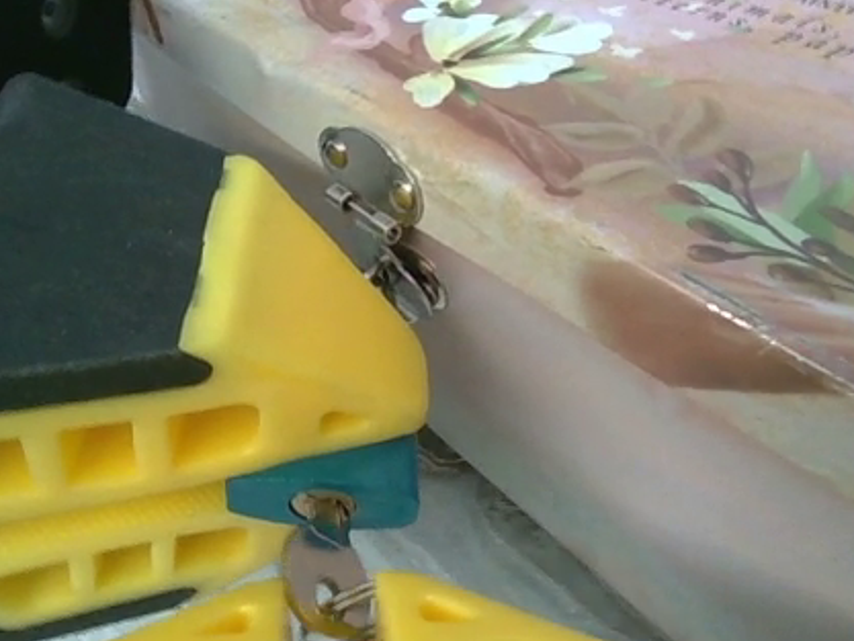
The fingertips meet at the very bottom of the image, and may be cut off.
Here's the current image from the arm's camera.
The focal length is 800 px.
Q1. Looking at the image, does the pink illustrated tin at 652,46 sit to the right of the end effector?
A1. Yep

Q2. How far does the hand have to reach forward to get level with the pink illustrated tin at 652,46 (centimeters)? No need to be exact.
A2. 6 centimeters

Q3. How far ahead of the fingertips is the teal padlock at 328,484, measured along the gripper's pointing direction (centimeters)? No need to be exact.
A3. 1 centimeter

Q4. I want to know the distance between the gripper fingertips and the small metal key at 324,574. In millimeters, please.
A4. 5 millimeters

